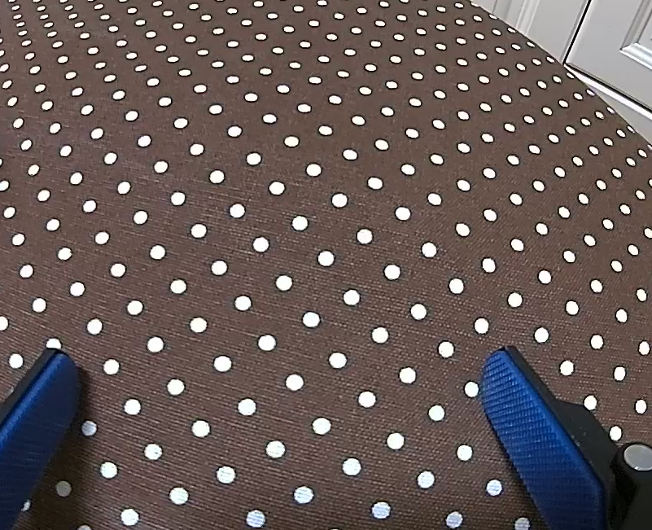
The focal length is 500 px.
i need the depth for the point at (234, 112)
15.4 centimetres.

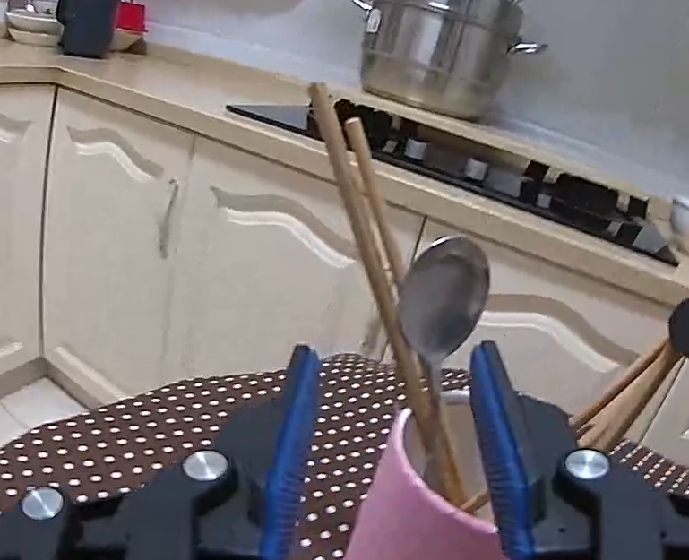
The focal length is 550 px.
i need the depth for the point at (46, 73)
94.9 centimetres.

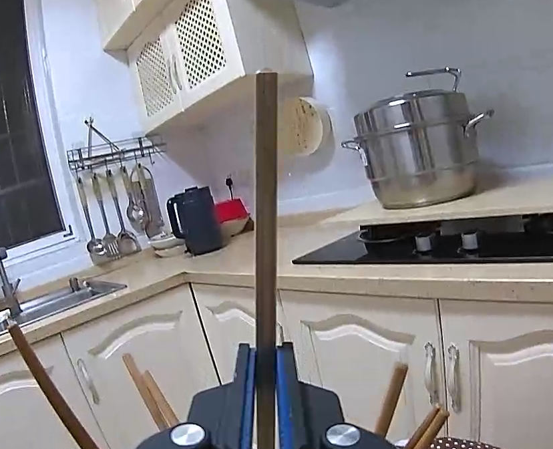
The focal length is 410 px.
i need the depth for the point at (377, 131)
88.8 centimetres.

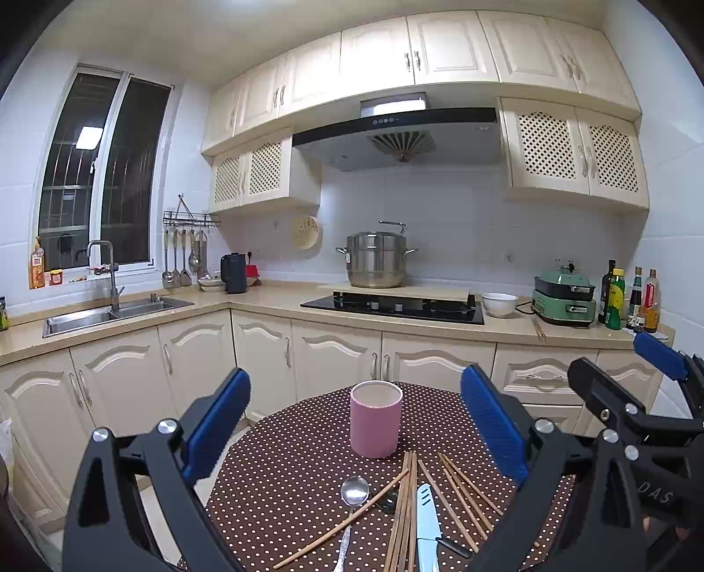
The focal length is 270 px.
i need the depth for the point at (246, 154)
147.8 centimetres.

